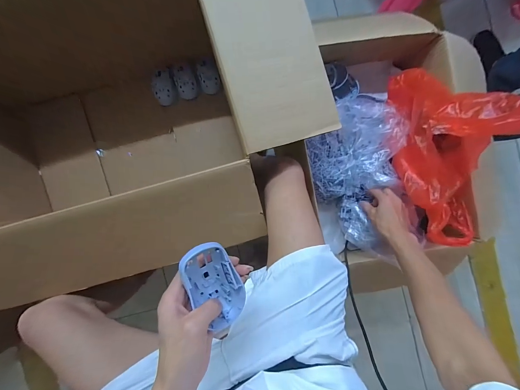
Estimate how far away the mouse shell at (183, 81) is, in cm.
68.7
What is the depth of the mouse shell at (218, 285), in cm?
29.4
